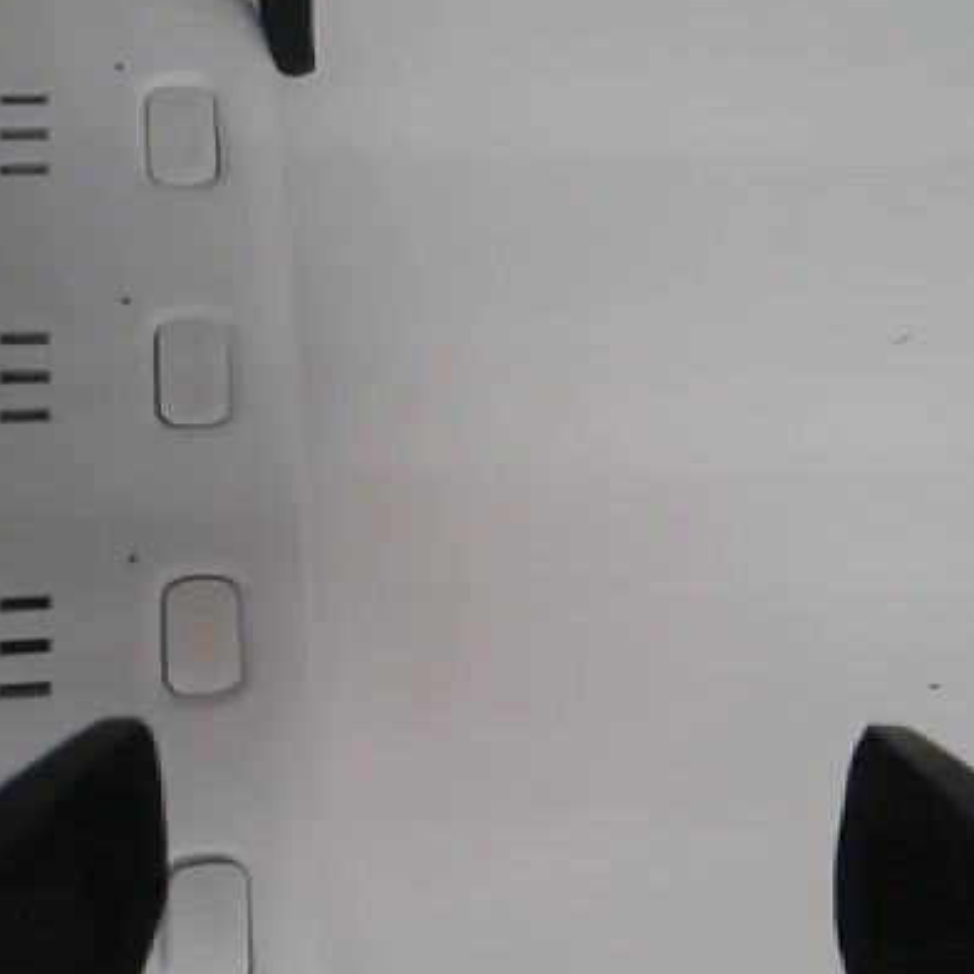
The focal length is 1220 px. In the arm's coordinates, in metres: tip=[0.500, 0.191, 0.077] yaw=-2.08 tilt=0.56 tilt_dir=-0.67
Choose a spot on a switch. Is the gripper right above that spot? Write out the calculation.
Switch: at (201, 608)
Where the gripper would land: (431, 835)
Error right in the picture ~ -0.039 m
Error up in the picture ~ 0.034 m
Picture right, in the arm's axes = (cos(yaw), sin(yaw)) = (cos(-2.08), sin(-2.08)) = (-0.487, -0.873)
Picture up, in the arm's axes = (-sin(yaw), cos(yaw)) = (0.873, -0.487)
Move = error right * picture right + error up * picture up = -0.039 * (-0.487, -0.873) + 0.034 * (0.873, -0.487) = (0.049, 0.017) m
Goal = tip + move = (0.500, 0.191) + (0.049, 0.017) = (0.549, 0.208) m
Distance to move = sqrt(0.049**2 + 0.017**2) = 0.052 m
Lined up (within 0.02 m)? 0.052 >= 0.02, so no
